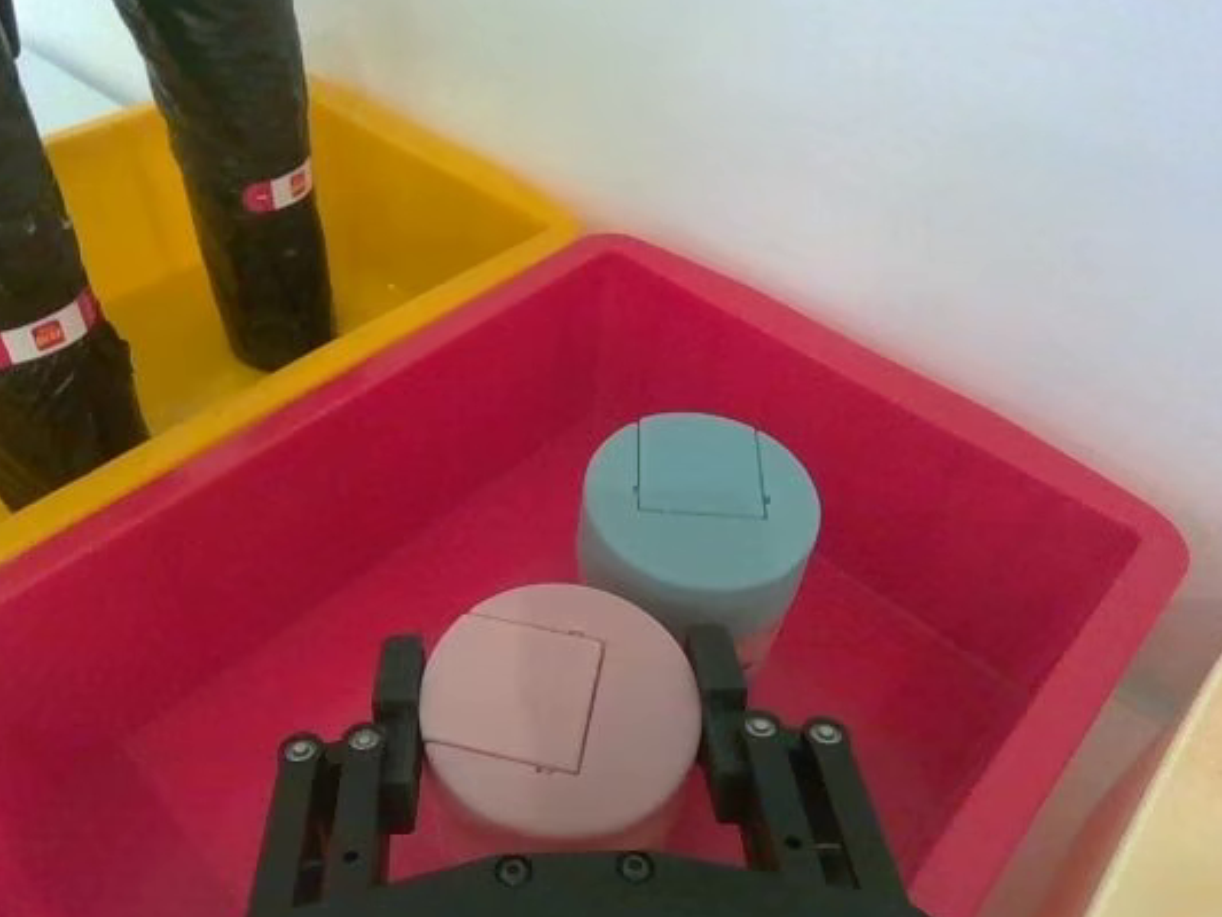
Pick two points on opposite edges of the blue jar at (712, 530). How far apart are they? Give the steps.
Real size: about 4.8 cm
Opposite edges: (585, 478), (804, 568)
Apparent size = sqrt((804 - 585)^2 + (568 - 478)^2) = 237 px
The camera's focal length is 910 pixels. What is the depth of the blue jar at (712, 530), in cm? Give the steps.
Depth = focal length * real size / apparent size = 910 * 4.8 / 237 = 18.4 cm
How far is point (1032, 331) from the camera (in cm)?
22.3
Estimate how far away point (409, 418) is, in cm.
24.9
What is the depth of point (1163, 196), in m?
0.189
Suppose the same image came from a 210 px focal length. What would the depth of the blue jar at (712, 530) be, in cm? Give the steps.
Depth = focal length * real size / apparent size = 210 * 4.8 / 237 = 4.3 cm
